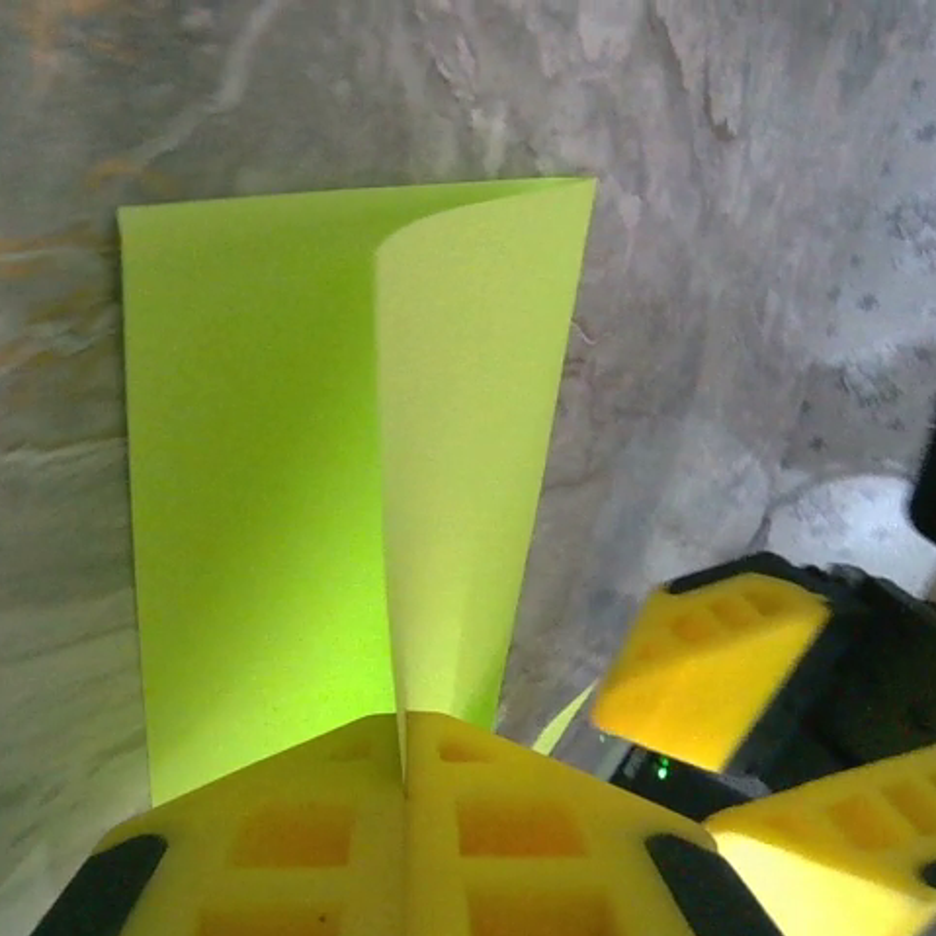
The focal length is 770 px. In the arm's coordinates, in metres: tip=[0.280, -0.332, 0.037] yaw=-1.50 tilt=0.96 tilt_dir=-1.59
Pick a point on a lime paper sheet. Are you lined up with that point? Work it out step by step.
Lime paper sheet: pixel (344, 356)
Going straight down, the gripper lands at: (271, 682)
Offset right in the image ≈ 0.016 m
Offset up in the image ≈ 0.042 m
Image right, in the arm's axes = (cos(yaw), sin(yaw)) = (cos(-1.50), sin(-1.50)) = (0.071, -0.997)
Image up, in the arm's axes = (-sin(yaw), cos(yaw)) = (0.997, 0.071)
Move = offset right × image right + offset up × image up = 0.016 × (0.071, -0.997) + 0.042 × (0.997, 0.071) = (0.043, -0.013) m
New position = tip + move = (0.280, -0.332) + (0.043, -0.013) = (0.323, -0.345) m
Distance to move = √(0.043² + (-0.013)²) = 0.045 m
Lined up (within 0.02 m)? 0.045 ≥ 0.02, so no
